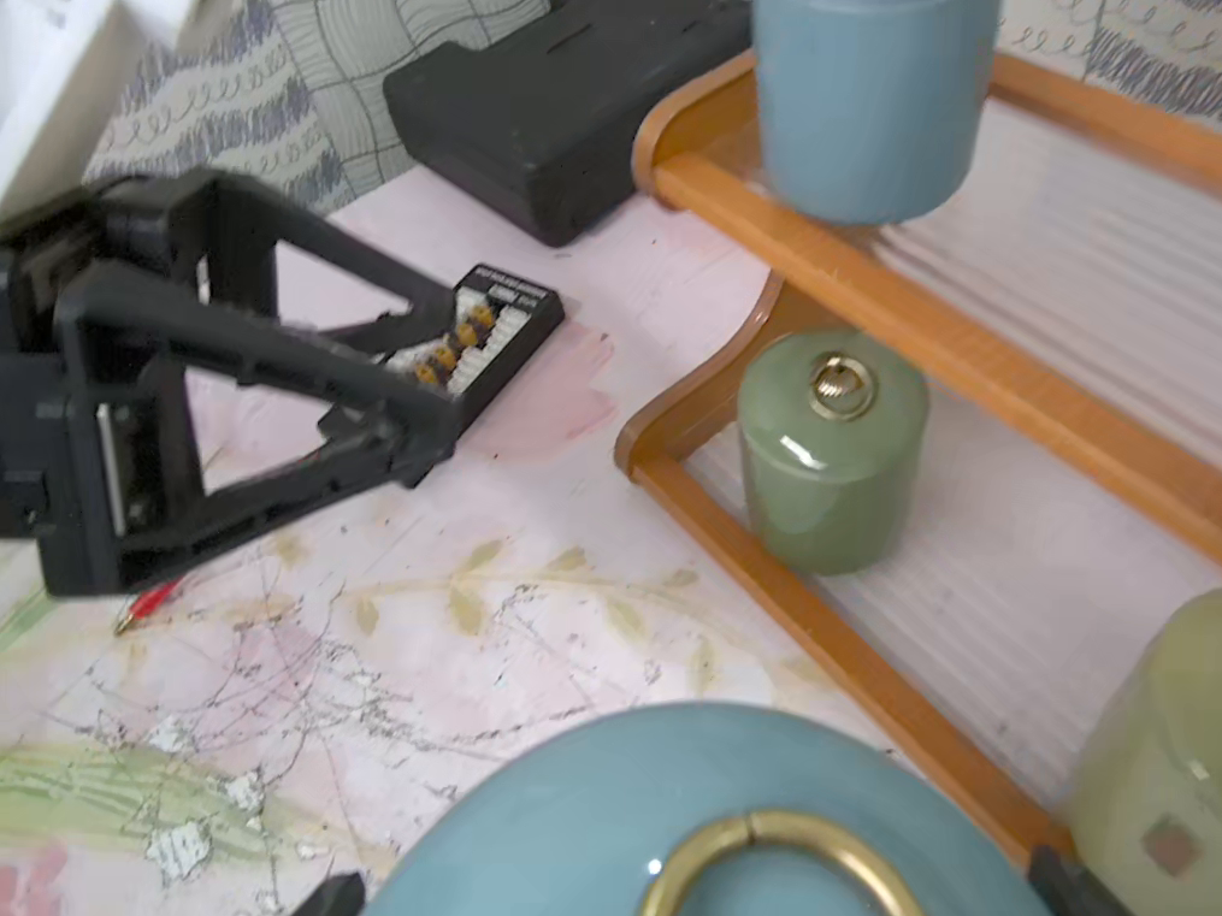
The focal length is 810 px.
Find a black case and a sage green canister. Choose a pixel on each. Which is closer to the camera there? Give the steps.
Black case: at (523, 116), depth ~ 52.6 cm
Sage green canister: at (836, 396), depth ~ 30.3 cm
Comparison: 30.3 < 52.6
Closer: sage green canister
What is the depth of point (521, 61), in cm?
56.8
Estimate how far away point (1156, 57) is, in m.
0.463
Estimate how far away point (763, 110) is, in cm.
27.1
